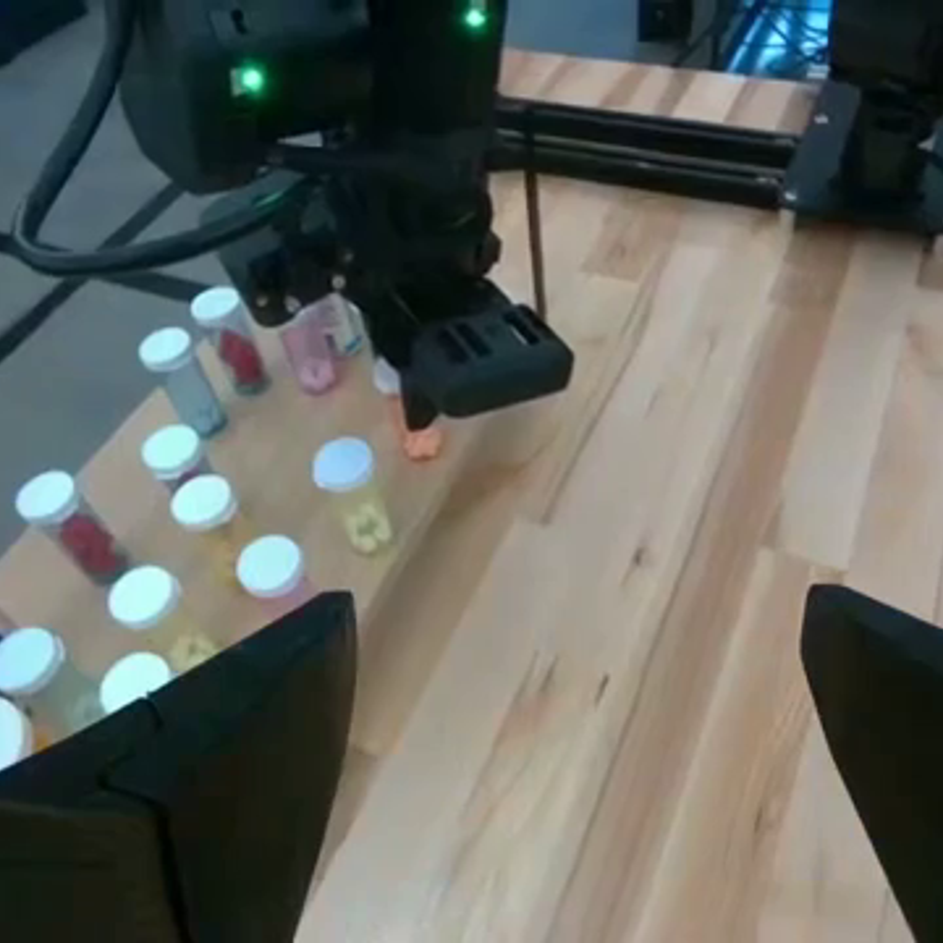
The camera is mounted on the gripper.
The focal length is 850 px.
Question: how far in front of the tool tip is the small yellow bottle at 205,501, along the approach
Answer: 25 cm

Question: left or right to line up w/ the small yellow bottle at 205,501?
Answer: left

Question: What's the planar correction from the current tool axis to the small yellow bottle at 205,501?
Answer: left 14 cm and down 8 cm

